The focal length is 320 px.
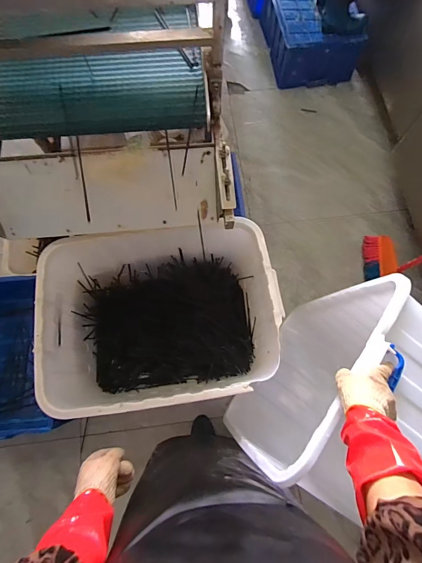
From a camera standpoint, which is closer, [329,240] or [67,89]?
[67,89]

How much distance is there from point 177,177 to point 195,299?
52.7 centimetres

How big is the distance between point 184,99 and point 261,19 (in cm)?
126.6

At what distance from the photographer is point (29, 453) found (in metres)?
1.172

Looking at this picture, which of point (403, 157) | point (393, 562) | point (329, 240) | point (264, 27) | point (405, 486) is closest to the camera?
point (393, 562)

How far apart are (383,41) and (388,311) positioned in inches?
56.32

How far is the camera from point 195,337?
1.286 metres

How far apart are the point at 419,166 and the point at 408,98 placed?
47.5 centimetres

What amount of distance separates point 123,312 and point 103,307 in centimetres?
7.7

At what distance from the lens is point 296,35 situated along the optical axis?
1479 millimetres

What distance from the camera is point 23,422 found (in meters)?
1.197

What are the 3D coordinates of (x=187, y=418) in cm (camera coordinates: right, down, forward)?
(-9.0, 51.5, 122.4)

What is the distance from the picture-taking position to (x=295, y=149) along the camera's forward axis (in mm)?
1602

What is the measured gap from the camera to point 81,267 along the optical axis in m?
1.146

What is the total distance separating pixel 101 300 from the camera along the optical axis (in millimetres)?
1242

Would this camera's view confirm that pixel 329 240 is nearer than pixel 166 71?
No

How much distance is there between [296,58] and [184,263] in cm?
112.8

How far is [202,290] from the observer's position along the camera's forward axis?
4.177ft

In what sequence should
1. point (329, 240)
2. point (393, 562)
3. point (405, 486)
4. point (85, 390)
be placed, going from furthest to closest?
point (329, 240) > point (85, 390) > point (405, 486) > point (393, 562)

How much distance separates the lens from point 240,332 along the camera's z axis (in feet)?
4.244

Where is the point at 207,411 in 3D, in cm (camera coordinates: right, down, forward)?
(-1.5, 49.3, 123.4)

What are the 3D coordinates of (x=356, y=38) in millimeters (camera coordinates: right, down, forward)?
(665, -1110, 1470)

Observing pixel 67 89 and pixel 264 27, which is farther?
pixel 264 27
